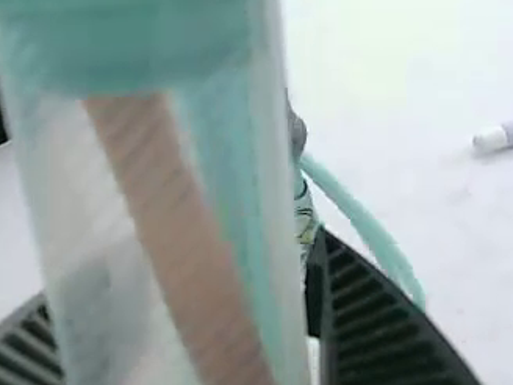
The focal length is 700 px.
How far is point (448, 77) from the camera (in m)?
0.419
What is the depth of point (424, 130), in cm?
38.6
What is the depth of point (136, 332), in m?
0.110
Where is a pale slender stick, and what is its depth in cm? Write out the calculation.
Pixel: (179, 232)
Edges: (167, 304), (237, 275)
Size in pixels = sqrt((237 - 167)**2 + (304 - 275)**2) = 76 px
Actual size ~ 1.1 cm
Distance from the camera = focal length * actual size / size in pixels = 700 * 1.1 / 76 = 10.1 cm
